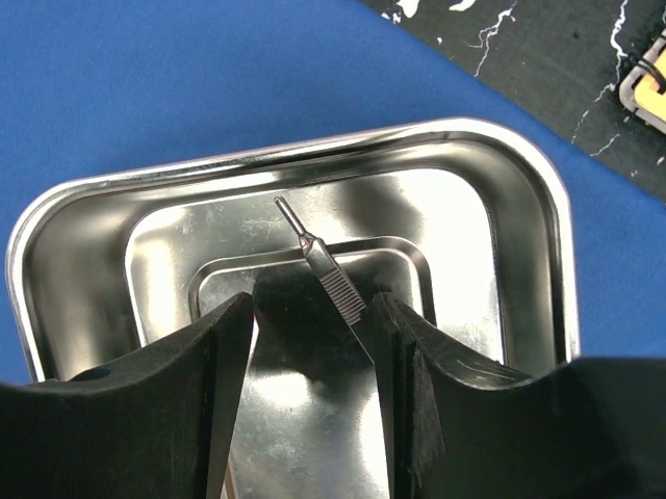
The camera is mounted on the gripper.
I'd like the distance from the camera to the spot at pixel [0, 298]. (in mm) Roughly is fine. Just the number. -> 168
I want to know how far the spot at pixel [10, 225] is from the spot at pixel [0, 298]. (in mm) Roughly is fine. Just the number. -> 32
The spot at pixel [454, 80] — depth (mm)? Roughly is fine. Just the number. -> 140
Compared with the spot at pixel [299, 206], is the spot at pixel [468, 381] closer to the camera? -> Yes
